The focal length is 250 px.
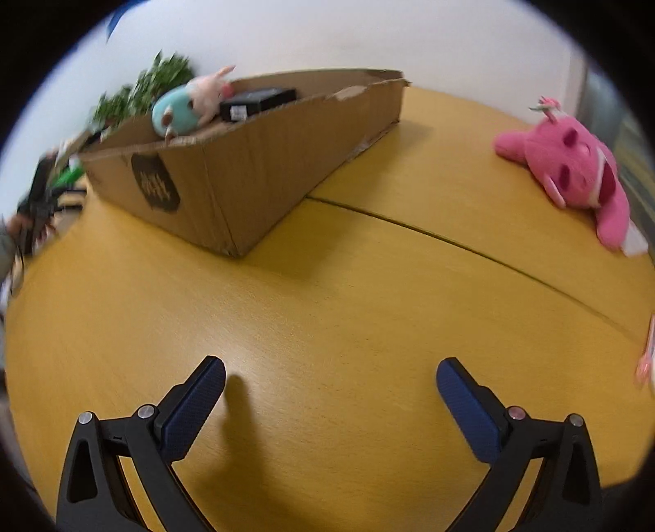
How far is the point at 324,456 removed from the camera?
9.2 cm

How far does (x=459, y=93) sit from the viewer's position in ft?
1.84

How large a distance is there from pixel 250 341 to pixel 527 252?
0.699 feet

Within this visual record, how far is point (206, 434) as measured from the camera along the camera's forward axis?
0.10 m

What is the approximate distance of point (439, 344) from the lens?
121mm

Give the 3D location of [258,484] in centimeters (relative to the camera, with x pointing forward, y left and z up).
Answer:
(8.3, 3.2, -9.1)

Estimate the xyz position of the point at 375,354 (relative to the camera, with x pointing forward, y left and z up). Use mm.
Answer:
(121, -23, -35)

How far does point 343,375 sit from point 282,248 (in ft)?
0.30

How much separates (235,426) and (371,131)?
11.59 inches

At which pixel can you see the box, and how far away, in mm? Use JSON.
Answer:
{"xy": [253, 163], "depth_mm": 125}

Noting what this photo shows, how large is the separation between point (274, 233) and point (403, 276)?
0.10 m

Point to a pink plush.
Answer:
(573, 163)

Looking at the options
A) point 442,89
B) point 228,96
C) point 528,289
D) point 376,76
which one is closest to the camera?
point 528,289

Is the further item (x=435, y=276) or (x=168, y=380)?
(x=435, y=276)

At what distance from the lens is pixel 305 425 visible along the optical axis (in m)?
0.10

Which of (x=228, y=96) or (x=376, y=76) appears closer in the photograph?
(x=376, y=76)

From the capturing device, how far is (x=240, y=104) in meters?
0.31

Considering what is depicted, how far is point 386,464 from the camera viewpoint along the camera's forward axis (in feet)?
0.29

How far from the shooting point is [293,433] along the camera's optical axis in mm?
99
